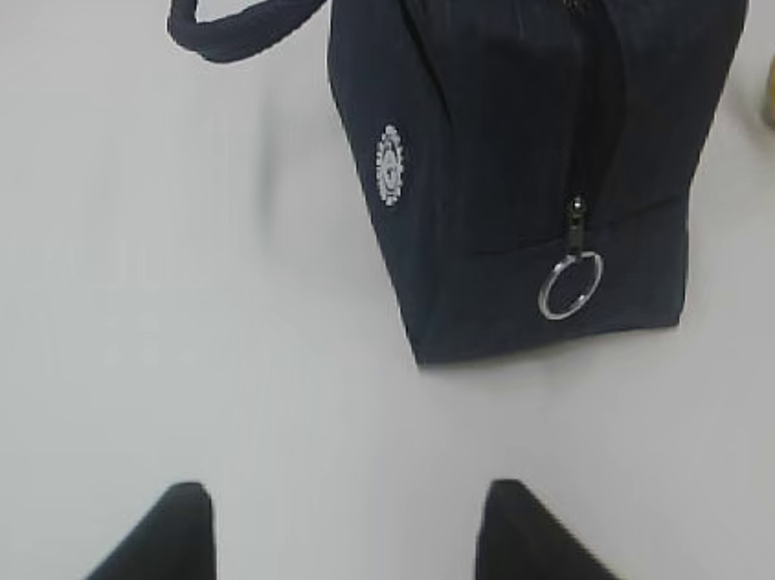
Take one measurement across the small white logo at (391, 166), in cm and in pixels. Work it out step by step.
Physical size ≈ 3.0 cm
Opposite edges: (391, 125), (391, 206)
Size in pixels = 206 - 125 = 81 px
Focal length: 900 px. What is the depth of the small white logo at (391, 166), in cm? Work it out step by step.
Depth = focal length · physical size / size in pixels = 900 · 3.0 / 81 = 33.3 cm
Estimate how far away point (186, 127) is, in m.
0.42
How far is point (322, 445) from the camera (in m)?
0.32
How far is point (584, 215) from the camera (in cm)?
27.5
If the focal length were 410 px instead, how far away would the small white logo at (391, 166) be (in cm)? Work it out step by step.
Depth = focal length · physical size / size in pixels = 410 · 3.0 / 81 = 15.2 cm
